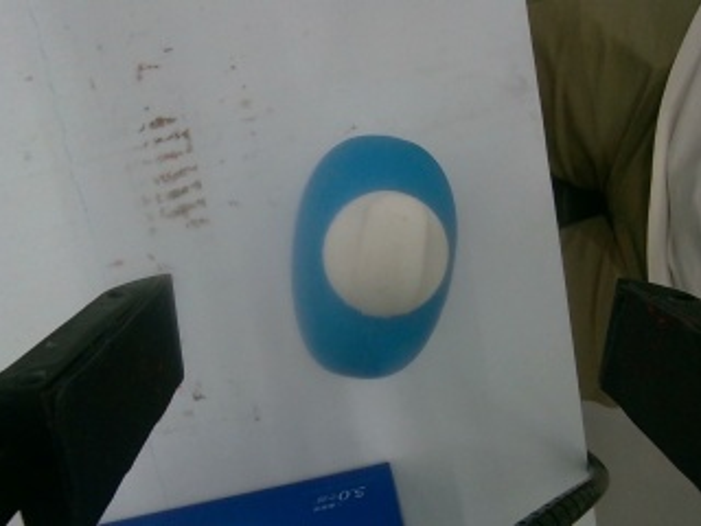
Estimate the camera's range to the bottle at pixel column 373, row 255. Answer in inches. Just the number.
4.9
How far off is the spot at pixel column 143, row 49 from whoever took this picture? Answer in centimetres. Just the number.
29.2
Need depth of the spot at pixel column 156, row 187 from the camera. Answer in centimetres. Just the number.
30.0
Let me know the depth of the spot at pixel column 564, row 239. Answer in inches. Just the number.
19.2
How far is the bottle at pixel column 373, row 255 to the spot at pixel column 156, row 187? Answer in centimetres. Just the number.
22.3
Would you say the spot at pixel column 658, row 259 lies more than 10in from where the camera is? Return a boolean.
True
